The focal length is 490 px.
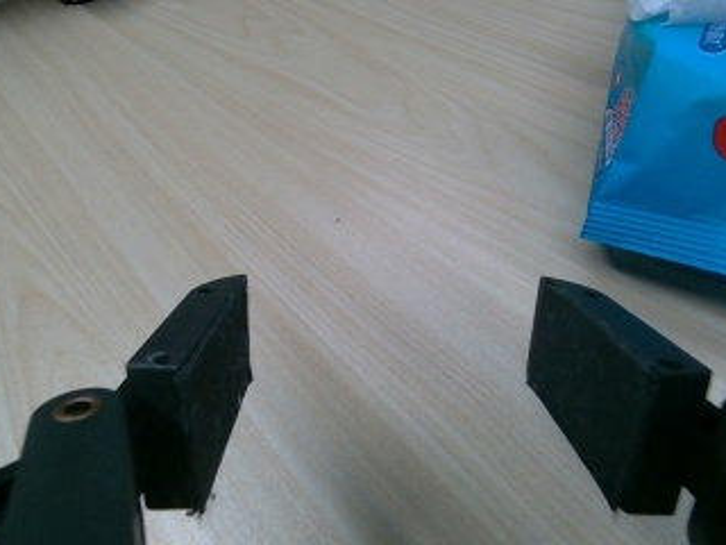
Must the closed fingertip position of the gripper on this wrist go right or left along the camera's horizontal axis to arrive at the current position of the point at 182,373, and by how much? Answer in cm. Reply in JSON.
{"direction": "left", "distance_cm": 2.8}

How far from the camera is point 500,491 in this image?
12.2 cm

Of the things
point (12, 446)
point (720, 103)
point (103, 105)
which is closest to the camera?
point (720, 103)

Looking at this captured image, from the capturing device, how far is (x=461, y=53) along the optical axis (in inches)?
9.65

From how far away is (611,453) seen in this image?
7.4 cm

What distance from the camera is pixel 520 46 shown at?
242 millimetres

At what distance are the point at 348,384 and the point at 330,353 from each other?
0.49 inches

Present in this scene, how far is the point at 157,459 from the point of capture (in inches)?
2.68

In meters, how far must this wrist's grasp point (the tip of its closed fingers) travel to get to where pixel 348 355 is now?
0.04

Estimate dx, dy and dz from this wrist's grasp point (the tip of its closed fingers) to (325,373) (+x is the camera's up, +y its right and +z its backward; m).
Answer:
(-0.024, -0.015, -0.035)

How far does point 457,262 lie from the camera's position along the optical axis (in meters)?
0.17

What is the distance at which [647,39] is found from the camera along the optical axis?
13.1cm

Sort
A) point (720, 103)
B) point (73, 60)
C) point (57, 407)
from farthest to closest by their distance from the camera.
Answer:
1. point (73, 60)
2. point (720, 103)
3. point (57, 407)

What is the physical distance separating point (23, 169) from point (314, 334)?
18.4 cm

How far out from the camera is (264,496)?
5.02 inches

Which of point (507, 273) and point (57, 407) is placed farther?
point (507, 273)

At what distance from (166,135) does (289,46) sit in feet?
0.29

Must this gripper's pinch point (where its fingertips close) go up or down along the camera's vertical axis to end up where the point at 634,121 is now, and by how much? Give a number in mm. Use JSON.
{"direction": "up", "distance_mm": 46}

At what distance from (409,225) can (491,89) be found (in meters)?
0.09

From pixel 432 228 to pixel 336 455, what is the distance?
0.09 meters

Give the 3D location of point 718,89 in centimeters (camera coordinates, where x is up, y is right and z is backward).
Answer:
(4.3, 8.3, -11.9)

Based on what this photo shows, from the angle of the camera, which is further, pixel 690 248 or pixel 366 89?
pixel 366 89

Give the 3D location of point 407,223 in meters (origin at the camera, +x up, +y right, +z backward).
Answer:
(0.018, 0.016, -0.180)

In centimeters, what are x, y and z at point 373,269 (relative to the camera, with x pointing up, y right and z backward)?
(0.1, 0.3, -16.9)

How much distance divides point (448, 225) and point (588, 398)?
10.3 cm

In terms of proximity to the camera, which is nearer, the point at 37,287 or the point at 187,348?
the point at 187,348

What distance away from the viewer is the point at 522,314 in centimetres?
15.2
